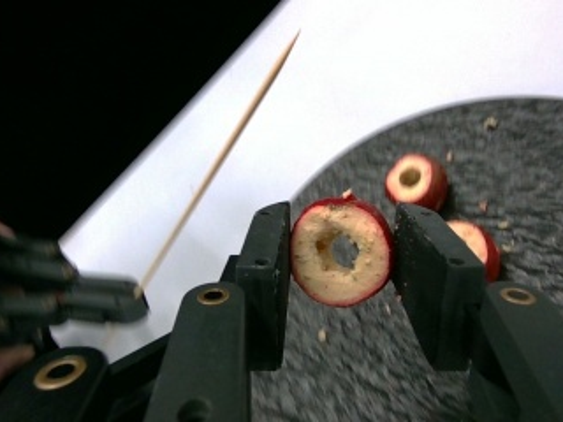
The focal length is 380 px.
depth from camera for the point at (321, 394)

Approximately 0.164 m.

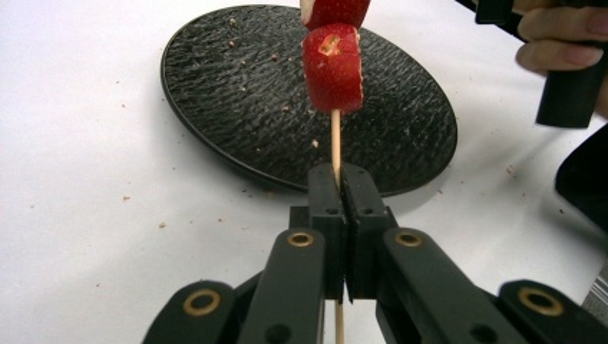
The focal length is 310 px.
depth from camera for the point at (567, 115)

Approximately 0.186 m.

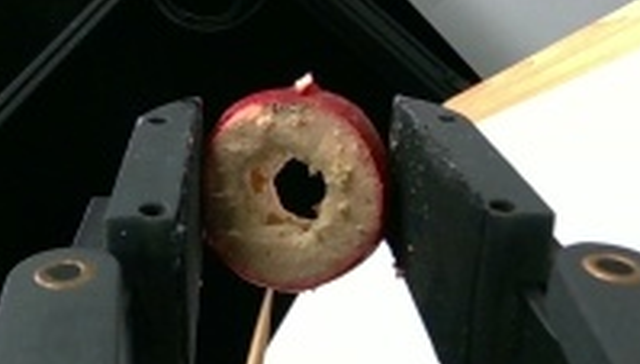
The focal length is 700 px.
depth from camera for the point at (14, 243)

Approximately 1.194 m.

